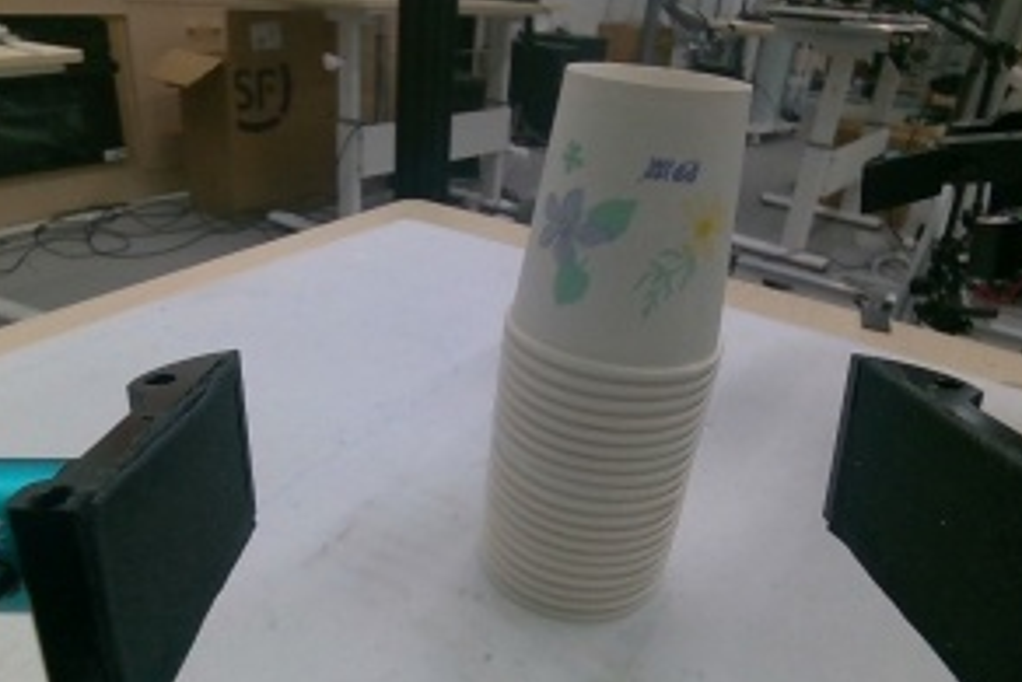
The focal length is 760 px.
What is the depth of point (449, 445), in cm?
36.2
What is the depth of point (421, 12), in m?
1.337
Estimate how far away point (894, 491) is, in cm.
9.2
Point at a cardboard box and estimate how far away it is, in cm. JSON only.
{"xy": [257, 92], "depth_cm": 239.1}
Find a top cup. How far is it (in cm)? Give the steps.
Location: (617, 299)
Edges: (541, 201), (728, 228)
Size in pixels = sqrt((728 - 541)**2 + (228 - 201)**2) = 189 px
Actual size ~ 5.4 cm
Distance = focal length * actual size / size in pixels = 760 * 5.4 / 189 = 21.7 cm
